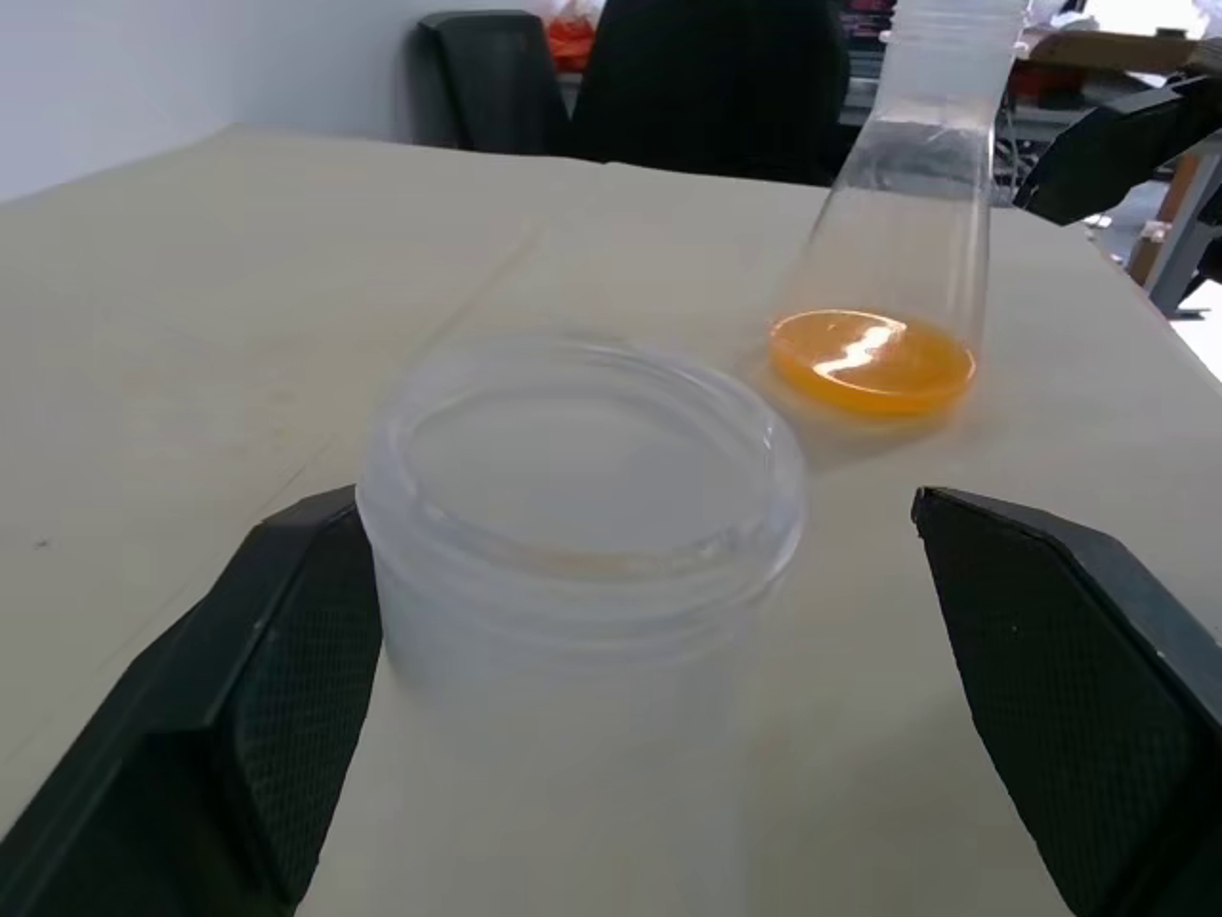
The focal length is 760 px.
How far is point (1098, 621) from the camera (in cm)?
6.5
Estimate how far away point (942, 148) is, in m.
0.261
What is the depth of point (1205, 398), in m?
0.345
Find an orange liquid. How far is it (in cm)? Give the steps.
Position in the image: (913, 373)
Endpoints: (771, 347), (971, 381)
Apparent size = √((971 - 771)² + (381 - 347)²) = 203 px
Physical size ≈ 8.5 cm
Depth = focal length · physical size / apparent size = 760 · 8.5 / 203 = 31.8 cm
